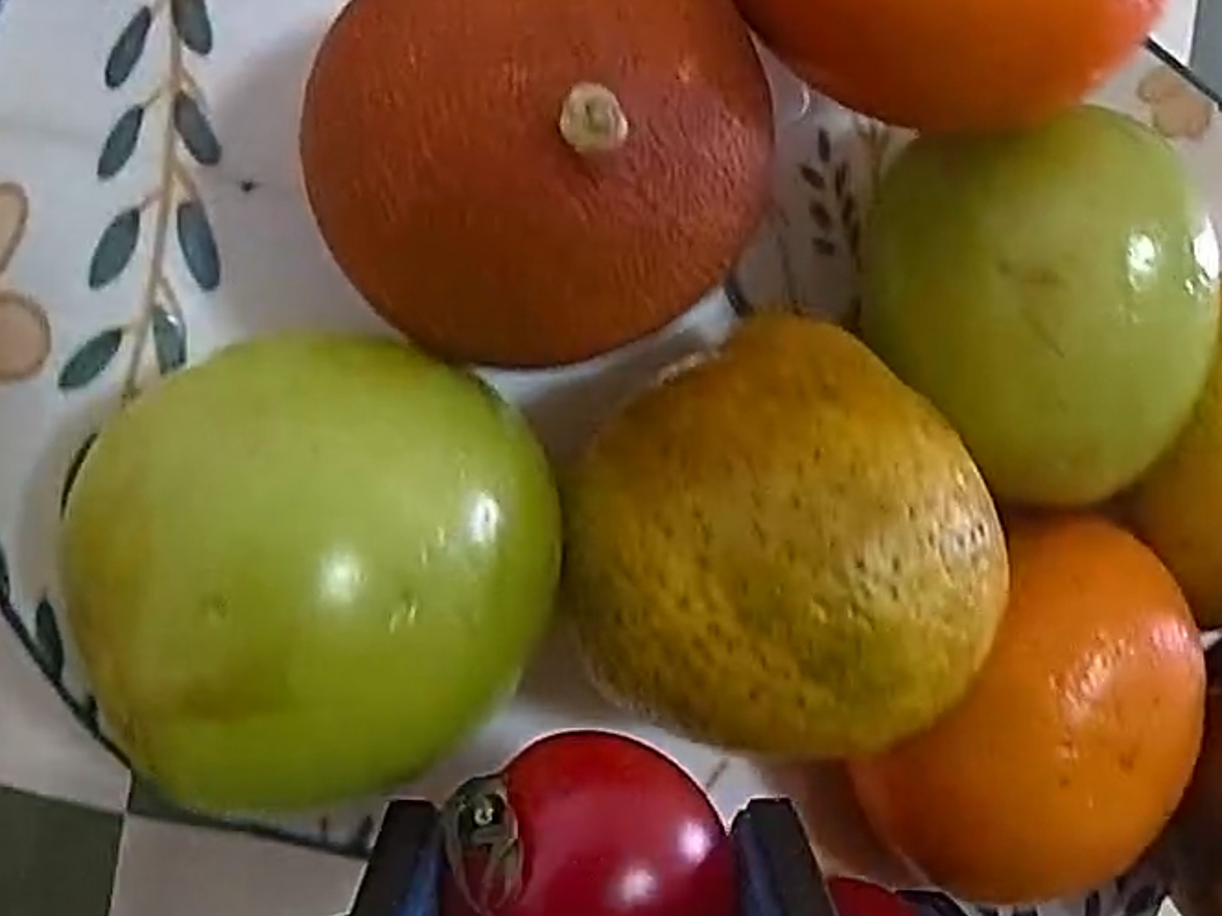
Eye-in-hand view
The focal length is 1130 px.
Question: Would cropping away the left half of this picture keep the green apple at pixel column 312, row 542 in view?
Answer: no

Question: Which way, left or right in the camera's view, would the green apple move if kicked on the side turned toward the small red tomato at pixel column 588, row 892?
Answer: left

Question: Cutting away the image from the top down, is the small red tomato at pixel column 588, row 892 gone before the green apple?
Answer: no

